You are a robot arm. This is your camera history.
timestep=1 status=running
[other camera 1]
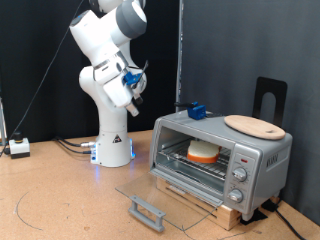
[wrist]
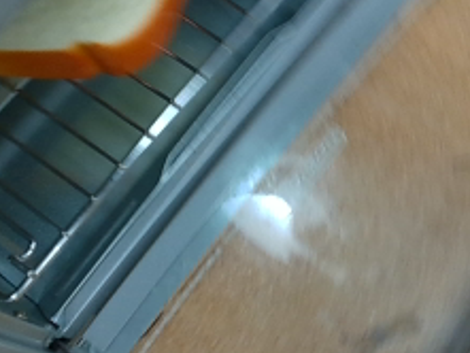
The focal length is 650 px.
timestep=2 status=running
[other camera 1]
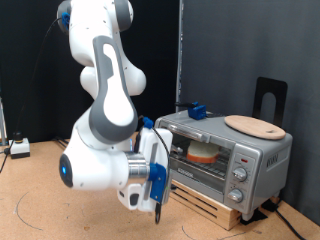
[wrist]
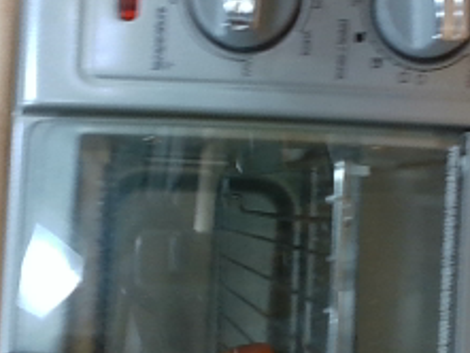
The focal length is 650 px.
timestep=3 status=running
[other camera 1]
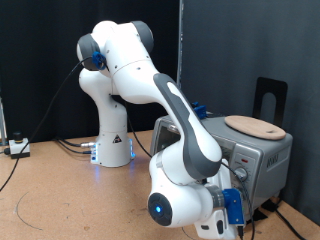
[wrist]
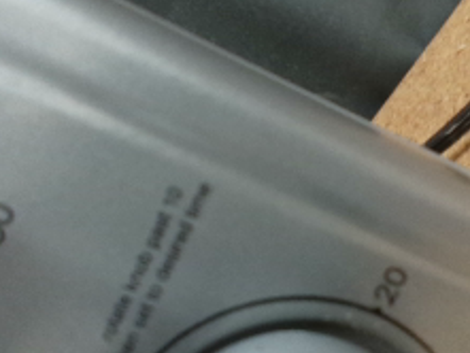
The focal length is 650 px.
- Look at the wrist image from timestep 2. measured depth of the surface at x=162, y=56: 9 in
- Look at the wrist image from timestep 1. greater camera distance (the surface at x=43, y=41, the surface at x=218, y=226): the surface at x=218, y=226
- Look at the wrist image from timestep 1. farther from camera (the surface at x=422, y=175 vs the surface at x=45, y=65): the surface at x=422, y=175
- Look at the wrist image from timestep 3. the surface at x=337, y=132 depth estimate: 3 in
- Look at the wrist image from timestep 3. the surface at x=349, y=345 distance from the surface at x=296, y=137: 1 in
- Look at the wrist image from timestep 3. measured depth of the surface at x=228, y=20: 13 in
